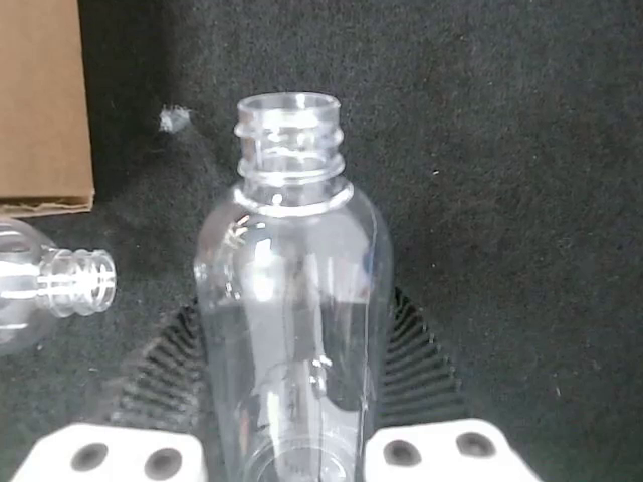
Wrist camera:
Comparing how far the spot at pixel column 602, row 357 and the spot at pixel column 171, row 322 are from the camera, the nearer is the spot at pixel column 171, row 322.
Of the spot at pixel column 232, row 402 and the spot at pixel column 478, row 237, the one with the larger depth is the spot at pixel column 478, row 237.
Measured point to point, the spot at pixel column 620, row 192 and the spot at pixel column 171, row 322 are 141 millimeters apart.
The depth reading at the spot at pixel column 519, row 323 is 151 millimeters.
